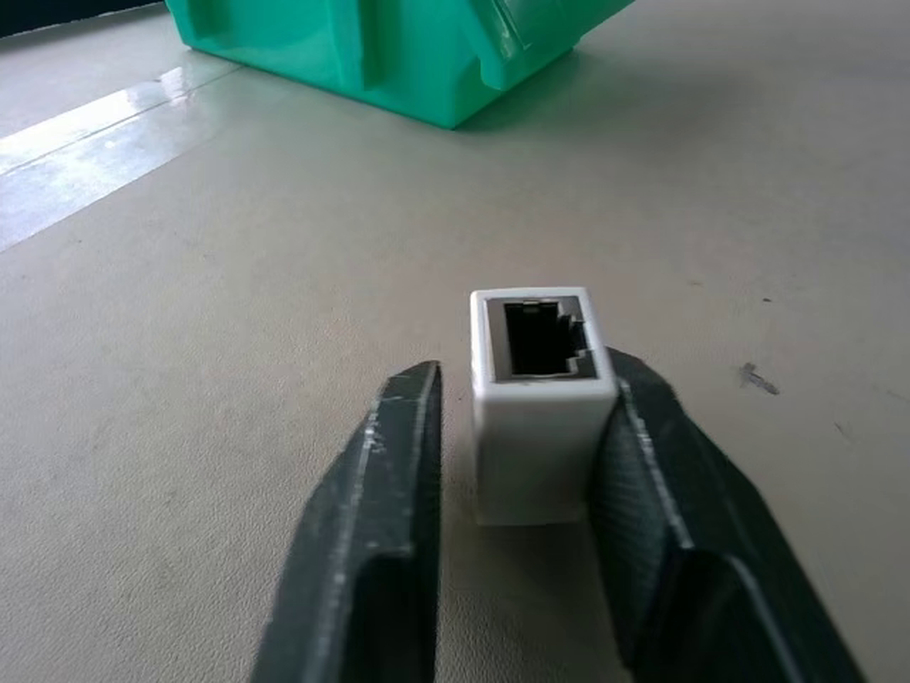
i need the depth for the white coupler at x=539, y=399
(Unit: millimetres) 77 mm.
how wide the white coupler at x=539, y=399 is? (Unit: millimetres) 20 mm.
